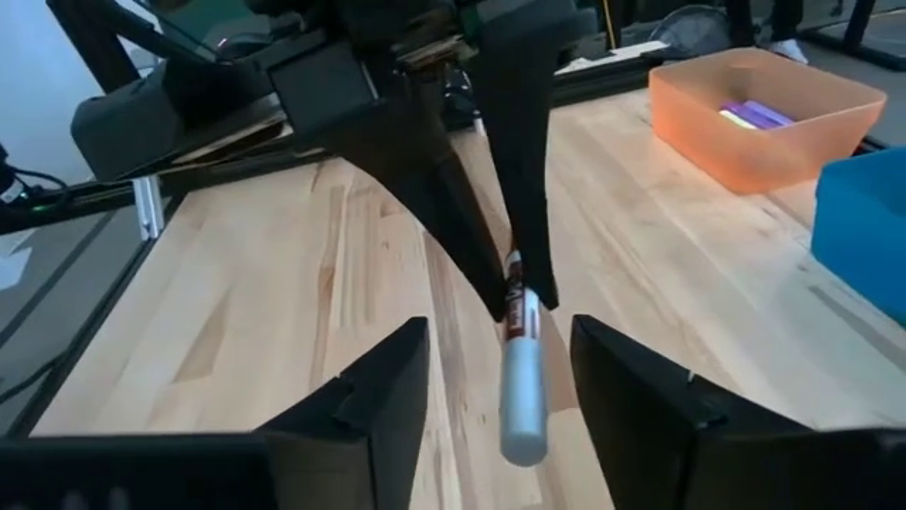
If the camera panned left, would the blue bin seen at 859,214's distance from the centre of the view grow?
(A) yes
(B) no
(A)
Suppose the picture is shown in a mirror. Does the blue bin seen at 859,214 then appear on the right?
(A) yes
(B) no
(B)
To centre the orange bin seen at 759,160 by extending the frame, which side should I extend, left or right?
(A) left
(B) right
(B)
